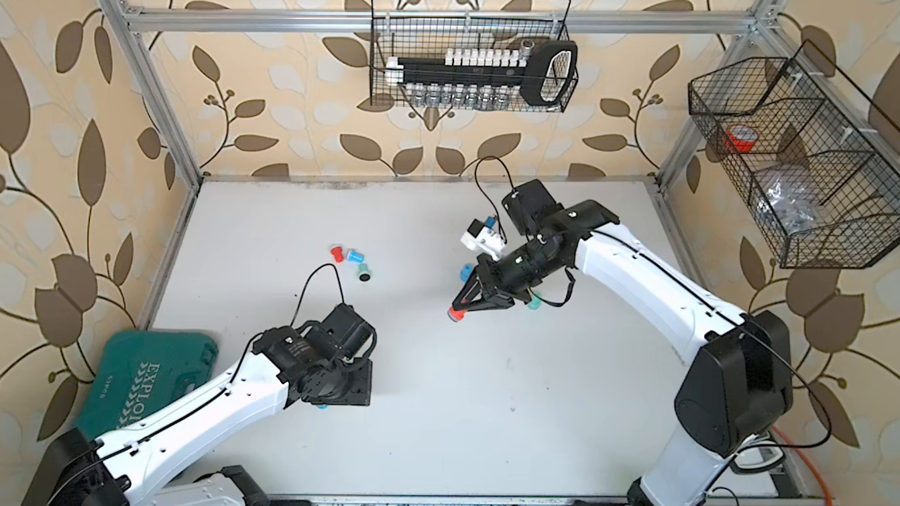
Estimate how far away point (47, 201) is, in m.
0.77
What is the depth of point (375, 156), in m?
1.21
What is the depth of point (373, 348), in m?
0.66
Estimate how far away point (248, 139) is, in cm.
116.5
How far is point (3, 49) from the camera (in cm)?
68.5
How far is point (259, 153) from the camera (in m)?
1.21
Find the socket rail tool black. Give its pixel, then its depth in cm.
(541, 71), 84.6 cm
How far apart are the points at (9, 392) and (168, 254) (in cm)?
49.8
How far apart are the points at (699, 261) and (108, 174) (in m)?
1.26
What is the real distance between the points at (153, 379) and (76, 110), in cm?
47.7
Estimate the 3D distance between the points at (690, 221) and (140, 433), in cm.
121.0
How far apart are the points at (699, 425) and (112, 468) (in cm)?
55.5
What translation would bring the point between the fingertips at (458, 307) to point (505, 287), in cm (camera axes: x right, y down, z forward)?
6.1, -4.1, -7.1
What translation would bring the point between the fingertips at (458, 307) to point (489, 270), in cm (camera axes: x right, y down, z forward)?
3.7, -6.7, -7.6
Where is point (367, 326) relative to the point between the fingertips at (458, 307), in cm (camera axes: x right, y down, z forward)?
-13.7, 0.2, -14.4
